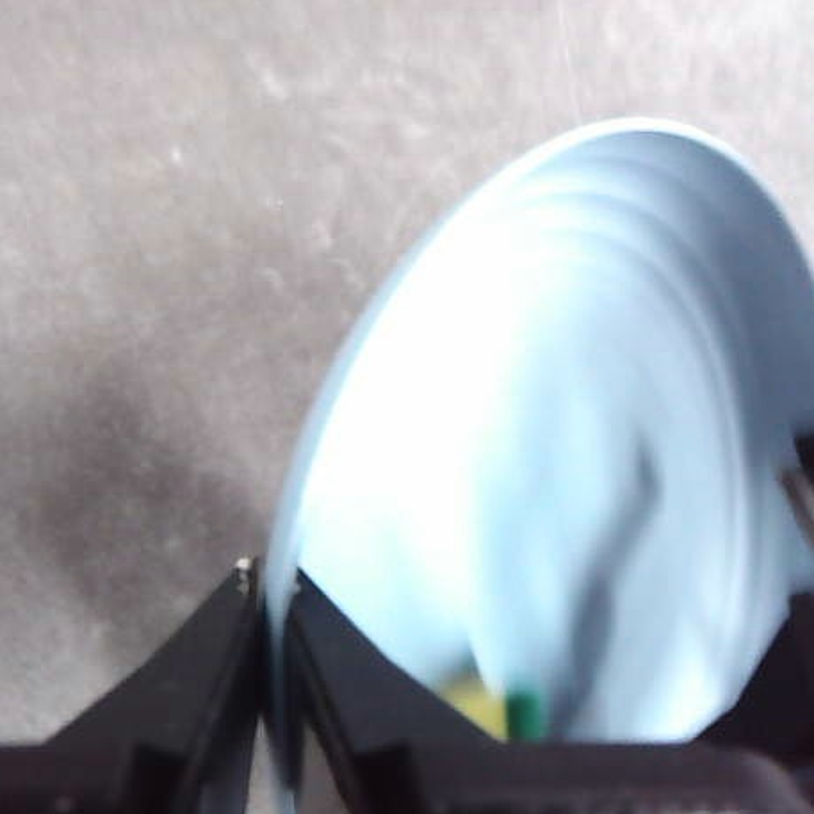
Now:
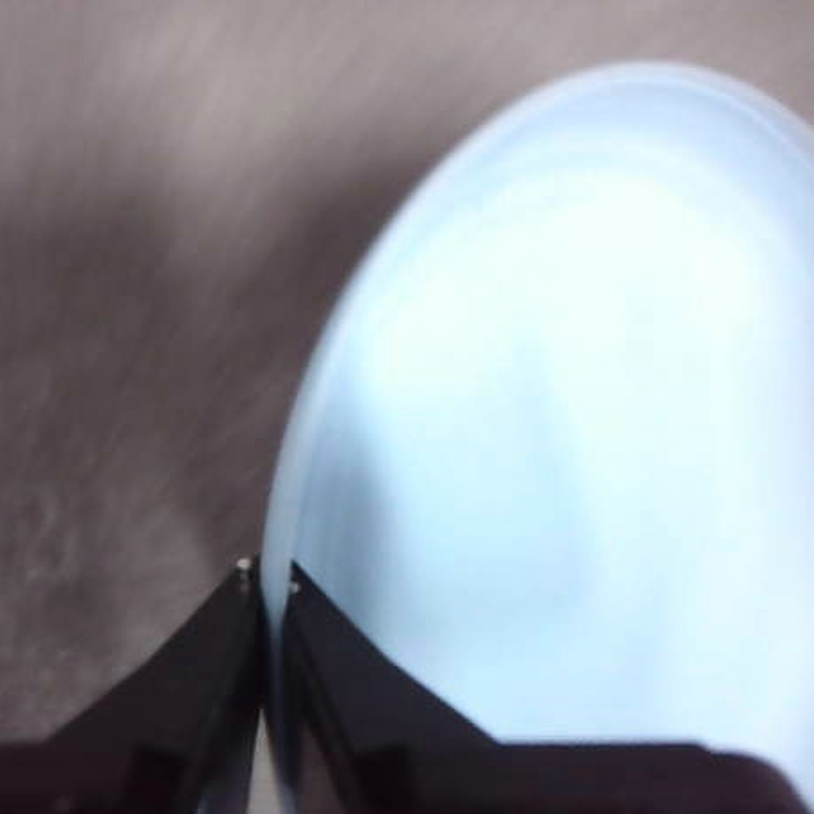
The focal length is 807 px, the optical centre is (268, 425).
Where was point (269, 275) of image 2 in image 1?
out of view
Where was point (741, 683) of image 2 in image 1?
hidden
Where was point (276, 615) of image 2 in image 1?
on the gripper
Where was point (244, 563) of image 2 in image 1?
on the gripper
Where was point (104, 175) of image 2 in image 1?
out of view
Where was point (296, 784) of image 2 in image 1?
on the gripper
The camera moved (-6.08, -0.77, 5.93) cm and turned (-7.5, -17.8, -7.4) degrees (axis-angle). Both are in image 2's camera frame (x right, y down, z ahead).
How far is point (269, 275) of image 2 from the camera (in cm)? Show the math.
Match in image 1: out of view, so can't triangulate
Depth by eye ≈ 21.8 cm
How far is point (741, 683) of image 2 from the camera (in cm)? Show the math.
Match in image 1: hidden, so can't triangulate
Depth by eye ≈ 19.6 cm
